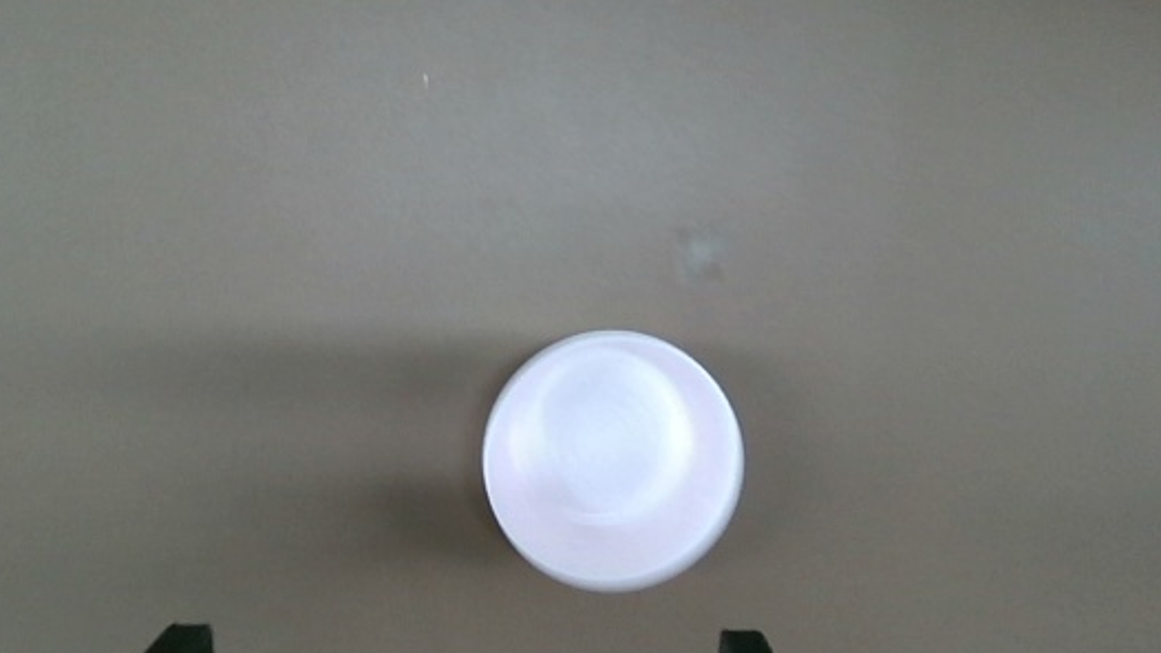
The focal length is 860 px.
Operator: Is the white bowl more than 7 inches in width? Answer yes or no.
Robot: No
Operator: What's the z-distance of the white bowl from the camera? A rough figure will do. Reply in plain English.
Robot: Somewhere near 17 inches.
